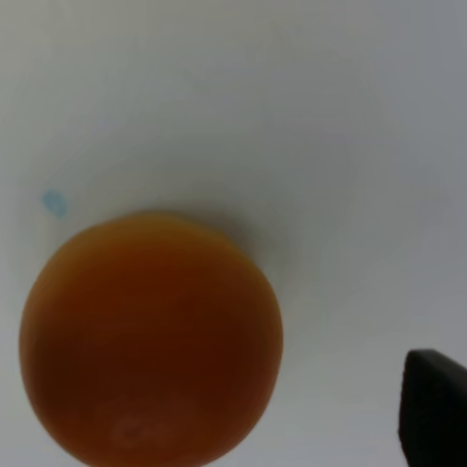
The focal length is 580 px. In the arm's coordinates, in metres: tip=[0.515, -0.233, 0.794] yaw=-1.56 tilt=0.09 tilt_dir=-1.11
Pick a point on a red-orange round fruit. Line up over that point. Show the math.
Red-orange round fruit: pixel (150, 336)
Going straight down, the gripper lands at: (179, 371)
Error right in the picture ≈ -0.006 m
Error up in the picture ≈ 0.007 m
Picture right, in the arm's axes = (cos(yaw), sin(yaw)) = (cos(-1.56), sin(-1.56)) = (0.011, -1.000)
Picture up, in the arm's axes = (-sin(yaw), cos(yaw)) = (1.000, 0.011)
Move = error right × picture right + error up × picture up = -0.006 × (0.011, -1.000) + 0.007 × (1.000, 0.011) = (0.007, 0.006) m
New position = tip + move = (0.515, -0.233) + (0.007, 0.006) = (0.522, -0.227) m
Distance to move = √(0.007² + 0.006²) = 0.009 m
Lined up before moving (within 0.02 m)? 0.009 < 0.02, so yes
